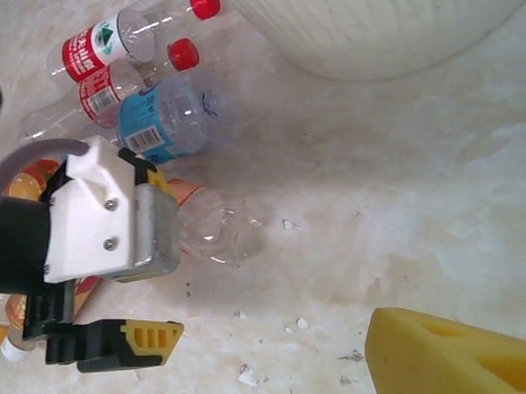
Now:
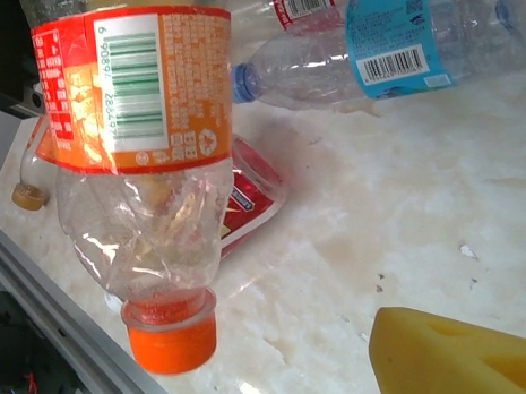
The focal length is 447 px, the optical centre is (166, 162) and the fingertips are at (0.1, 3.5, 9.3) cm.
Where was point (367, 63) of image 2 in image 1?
[130, 139]
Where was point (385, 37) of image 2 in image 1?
[137, 121]
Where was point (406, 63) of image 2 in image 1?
[151, 138]
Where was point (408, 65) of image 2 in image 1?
[152, 139]
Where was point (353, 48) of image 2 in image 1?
[122, 129]
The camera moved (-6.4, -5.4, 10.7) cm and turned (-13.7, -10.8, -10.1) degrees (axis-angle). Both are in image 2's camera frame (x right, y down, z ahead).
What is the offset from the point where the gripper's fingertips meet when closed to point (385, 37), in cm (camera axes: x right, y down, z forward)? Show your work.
Same point in image 1: (137, 121)
Lens distortion: small
Without the rotation = (137, 121) rotated by (13.7, 10.8, 10.1) degrees = (240, 11)
Parallax in x = 240 - 385 = -145 px
Pixels from centre = 240 - 166 = 74 px
Depth = (focal length × move right - pixels from centre × move ahead) / parallax = (447 × (-6.4) - 74 × 10.7) / (-145) = (-2860.8 - 791.8) / (-145) = -3652.6 / (-145) = 25.2 cm
Right of the camera ≈ 12.5 cm
Down from the camera ≈ -7.1 cm
Offset = (right, down, depth) - fingertips = (12.5, -7.1, 25.2) - (0.1, 3.5, 9.3) = (12.4, -10.6, 15.9) cm
Between the fingers? no
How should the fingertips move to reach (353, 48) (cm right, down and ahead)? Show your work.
Same point in image 1: (122, 129)
Lens distortion: small
Without the rotation = (122, 129) rotated by (13.7, 10.8, 10.1) degrees = (223, 18)
Parallax in x = 223 - 353 = -130 px
Pixels from centre = 223 - 166 = 57 px
Depth = (focal length × move right - pixels from centre × move ahead) / parallax = (447 × (-6.4) - 57 × 10.7) / (-130) = (-2860.8 - 609.9) / (-130) = -3470.7 / (-130) = 26.7 cm
Right of the camera ≈ 11.3 cm
Down from the camera ≈ -6.9 cm
Offset = (right, down, depth) - fingertips = (11.3, -6.9, 26.7) - (0.1, 3.5, 9.3) = (11.2, -10.4, 17.4) cm
Between the fingers? no
